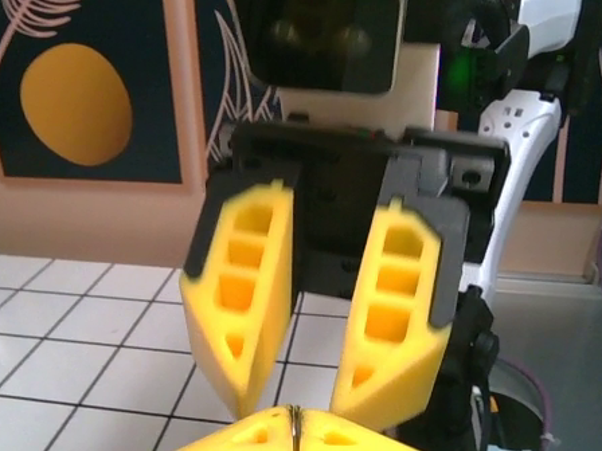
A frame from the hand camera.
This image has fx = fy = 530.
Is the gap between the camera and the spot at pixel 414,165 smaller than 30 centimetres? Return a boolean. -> true
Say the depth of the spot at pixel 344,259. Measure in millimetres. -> approx. 191 millimetres
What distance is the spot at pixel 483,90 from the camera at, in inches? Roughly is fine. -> approx. 11 inches
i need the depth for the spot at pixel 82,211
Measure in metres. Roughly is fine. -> approx. 0.86 metres
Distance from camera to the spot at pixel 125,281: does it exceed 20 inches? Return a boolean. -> true
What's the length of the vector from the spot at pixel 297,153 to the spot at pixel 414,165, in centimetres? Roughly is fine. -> approx. 4 centimetres
